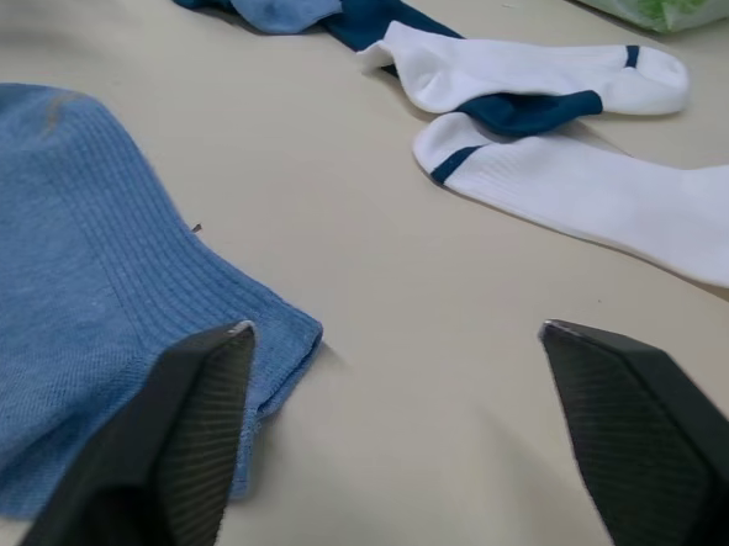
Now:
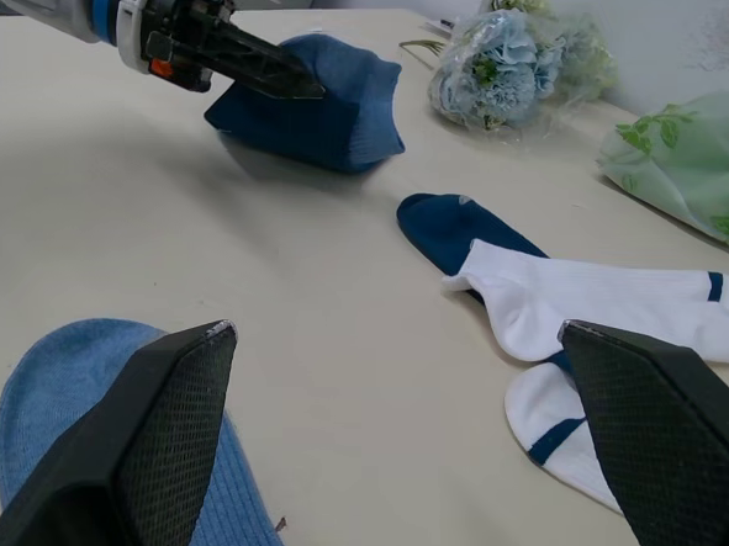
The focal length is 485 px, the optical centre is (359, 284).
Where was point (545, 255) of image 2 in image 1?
[463, 37]
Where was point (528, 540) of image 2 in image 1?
[425, 232]
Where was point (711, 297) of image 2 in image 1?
[626, 65]
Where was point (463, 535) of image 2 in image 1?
[365, 230]
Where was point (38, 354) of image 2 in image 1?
out of view
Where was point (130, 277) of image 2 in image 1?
[43, 66]
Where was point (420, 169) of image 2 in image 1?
out of view
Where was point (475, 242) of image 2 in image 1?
[393, 23]
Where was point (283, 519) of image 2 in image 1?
[198, 225]
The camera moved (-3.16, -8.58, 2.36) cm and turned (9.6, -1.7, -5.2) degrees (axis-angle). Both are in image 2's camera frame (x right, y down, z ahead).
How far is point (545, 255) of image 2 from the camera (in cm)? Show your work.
Same point in image 1: (463, 37)
Lens distortion: small
Corrected for the turn = (463, 37) rotated by (-9.6, 1.7, 5.2) degrees = (488, 141)
Parallax in y = 141 - 255 = -114 px
Pixels from centre = 141 - 284 = -143 px
Depth = (focal length * move down - pixels from centre * move ahead) / parallax = (485 * (-8.58) - (-143) * 2.36) / (-114) = (-4161.3 - (-337.48)) / (-114) = -3823.82 / (-114) = 33.5 cm
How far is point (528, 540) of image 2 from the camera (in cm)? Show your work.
Same point in image 1: (425, 232)
Lens distortion: small
Corrected for the turn = (425, 232) rotated by (-9.6, 1.7, 5.2) degrees = (440, 320)
Parallax in y = 320 - 540 = -220 px
Pixels from centre = 320 - 284 = 36 px
Depth = (focal length * move down - pixels from centre * move ahead) / parallax = (485 * (-8.58) - 36 * 2.36) / (-220) = (-4161.3 - 84.96) / (-220) = -4246.26 / (-220) = 19.3 cm
